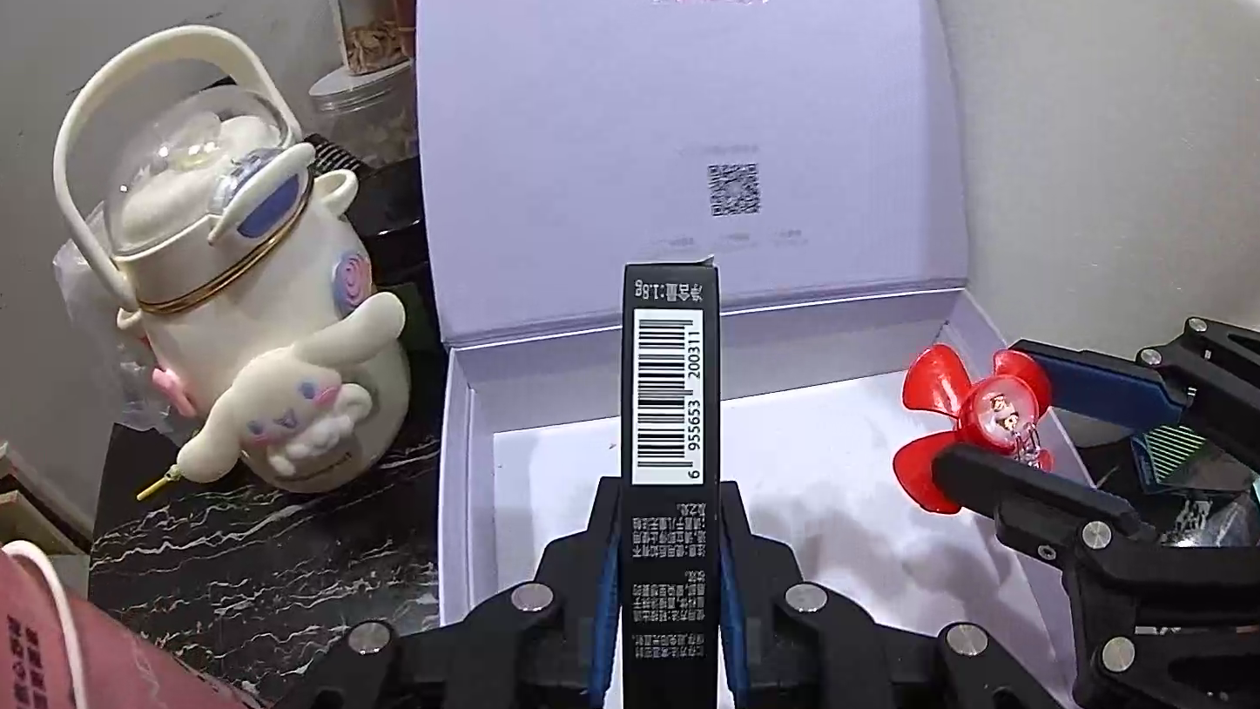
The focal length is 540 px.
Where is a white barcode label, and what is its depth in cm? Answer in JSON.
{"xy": [667, 339], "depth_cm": 9.8}
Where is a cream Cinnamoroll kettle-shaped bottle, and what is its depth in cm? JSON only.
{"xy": [232, 260], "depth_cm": 11.7}
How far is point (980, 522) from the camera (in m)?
0.198
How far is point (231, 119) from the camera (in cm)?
11.6
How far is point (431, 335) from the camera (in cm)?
24.8
